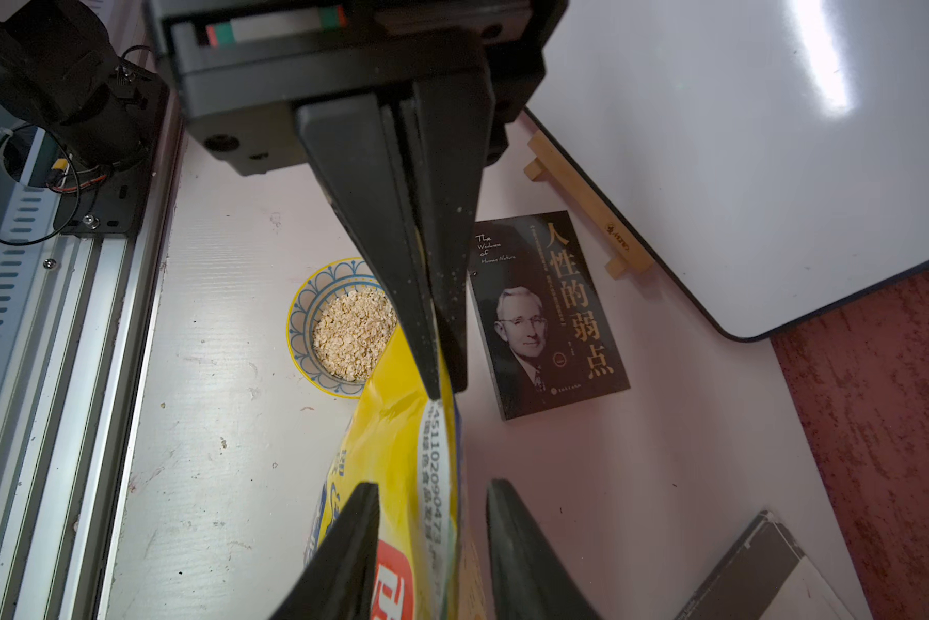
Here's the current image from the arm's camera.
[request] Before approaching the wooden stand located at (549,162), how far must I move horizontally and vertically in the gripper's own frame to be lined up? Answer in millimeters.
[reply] Move the gripper 138 millimeters right and 43 millimeters up.
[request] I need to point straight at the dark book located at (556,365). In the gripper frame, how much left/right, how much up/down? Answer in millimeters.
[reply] The alignment correction needed for the dark book located at (556,365) in the gripper frame is 133 millimeters right and 131 millimeters down.
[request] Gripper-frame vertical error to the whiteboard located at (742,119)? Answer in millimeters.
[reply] In the gripper frame, the vertical correction needed to align with the whiteboard located at (742,119) is 86 millimeters up.
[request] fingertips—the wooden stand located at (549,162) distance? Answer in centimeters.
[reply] Something like 40.0 centimeters.
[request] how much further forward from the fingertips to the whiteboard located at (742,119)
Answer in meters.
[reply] About 0.284 meters along the axis.
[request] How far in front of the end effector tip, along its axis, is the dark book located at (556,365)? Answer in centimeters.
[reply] Roughly 24.2 centimeters ahead of the tips.
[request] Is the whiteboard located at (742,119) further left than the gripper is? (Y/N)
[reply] N
